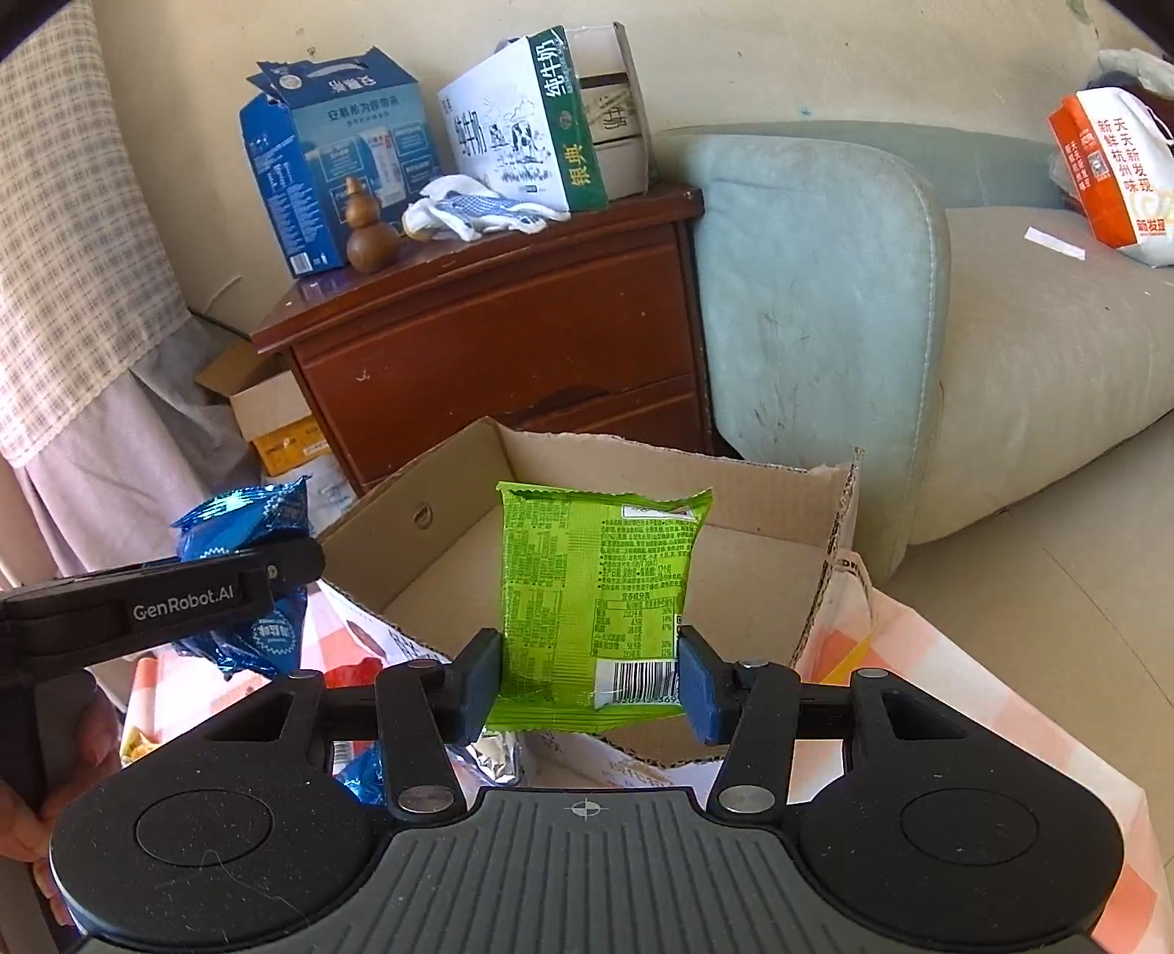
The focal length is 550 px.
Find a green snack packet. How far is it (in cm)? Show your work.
Location: (598, 588)
Edges: (592, 733), (604, 494)
Span in pixels = sqrt((604 - 592)^2 + (733 - 494)^2) = 239 px
Real span ≈ 6.5 cm
Distance from the camera = focal length * real span / span in pixels = 550 * 6.5 / 239 = 15.0 cm
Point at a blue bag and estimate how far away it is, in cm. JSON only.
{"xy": [241, 514], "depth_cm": 18.1}
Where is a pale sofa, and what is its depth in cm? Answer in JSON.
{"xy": [880, 294], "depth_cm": 31.8}
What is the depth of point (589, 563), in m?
0.145
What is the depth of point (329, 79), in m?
0.488
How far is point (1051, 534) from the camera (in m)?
0.629
